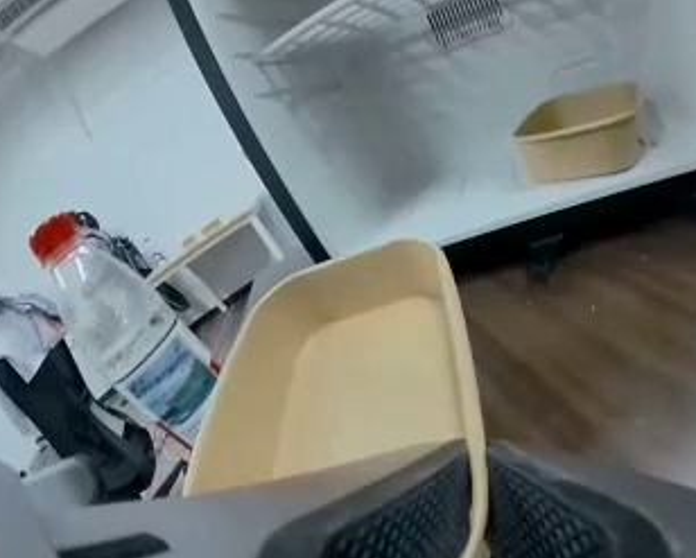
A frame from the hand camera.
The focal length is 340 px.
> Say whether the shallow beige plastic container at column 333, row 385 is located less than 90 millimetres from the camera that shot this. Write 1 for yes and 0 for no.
0
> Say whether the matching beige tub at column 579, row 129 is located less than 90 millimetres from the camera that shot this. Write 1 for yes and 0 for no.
0
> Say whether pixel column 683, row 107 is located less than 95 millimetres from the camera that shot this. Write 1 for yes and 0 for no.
0
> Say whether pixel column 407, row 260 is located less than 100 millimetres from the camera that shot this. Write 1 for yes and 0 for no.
0
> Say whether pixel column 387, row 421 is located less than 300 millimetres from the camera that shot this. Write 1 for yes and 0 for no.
1
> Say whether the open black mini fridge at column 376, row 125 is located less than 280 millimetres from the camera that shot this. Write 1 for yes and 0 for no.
0
